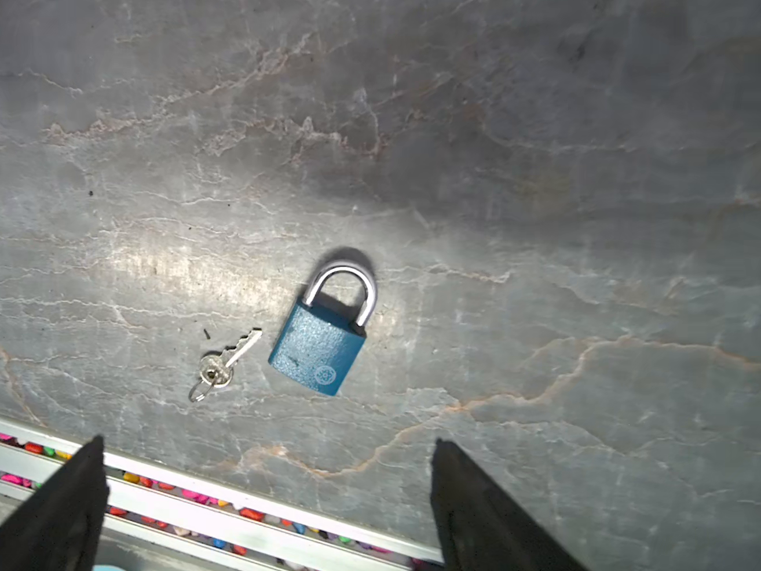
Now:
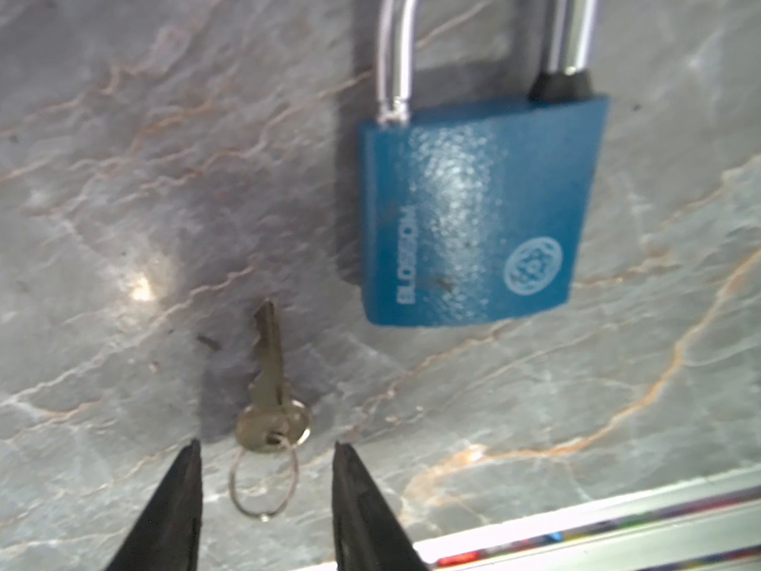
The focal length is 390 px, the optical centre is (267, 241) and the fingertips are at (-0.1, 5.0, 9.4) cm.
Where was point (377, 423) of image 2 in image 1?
[250, 411]
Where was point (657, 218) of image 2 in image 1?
[382, 390]
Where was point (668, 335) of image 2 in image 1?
[374, 442]
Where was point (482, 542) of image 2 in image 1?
[266, 508]
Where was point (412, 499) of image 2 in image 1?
[245, 459]
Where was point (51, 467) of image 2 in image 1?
[105, 343]
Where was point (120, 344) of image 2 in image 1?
[173, 313]
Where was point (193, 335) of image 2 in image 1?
[202, 328]
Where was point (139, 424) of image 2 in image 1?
[156, 349]
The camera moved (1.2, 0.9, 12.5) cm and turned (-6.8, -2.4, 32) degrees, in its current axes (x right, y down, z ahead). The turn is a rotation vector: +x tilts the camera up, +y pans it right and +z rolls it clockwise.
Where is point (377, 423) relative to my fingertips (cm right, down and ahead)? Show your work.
In image 1: (250, 411)
Lens distortion: small, but non-square pixels can throw off triangulation
Estimated depth ~ 10.1 cm
Right of the camera ~ 2.8 cm
Down from the camera ~ 4.4 cm
From the fingertips = (right, down, depth) - fingertips = (2.8, 4.4, 10.1) - (-0.1, 5.0, 9.4) = (2.9, -0.6, 0.7) cm
Between the fingers? maybe
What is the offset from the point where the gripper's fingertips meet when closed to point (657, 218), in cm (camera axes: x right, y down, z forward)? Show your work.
In image 1: (382, 390)
Lens distortion: small
With the camera's turn undone = (382, 390) rotated by (6.8, 2.4, -32) degrees = (445, 257)
Parallax in x = 445 - 657 = -212 px
Pixels from centre = 445 - 267 = 178 px
Depth = (focal length * move right - pixels from centre * move ahead) / parallax = (390 * 1.2 - 178 * 12.5) / (-212) = (468 - 2225) / (-212) = -1757 / (-212) = 8.3 cm
Right of the camera = (x - centre x) * depth / focal length = (657 - 267) * 8.3 / 390 = 8.3 cm
Down from the camera = (y - centre y) * depth / focal length = (218 - 241) * 8.3 / 390 = -0.5 cm
From the fingertips = (right, down, depth) - fingertips = (8.3, -0.5, 8.3) - (-0.1, 5.0, 9.4) = (8.4, -5.5, -1.1) cm
Between the fingers? no
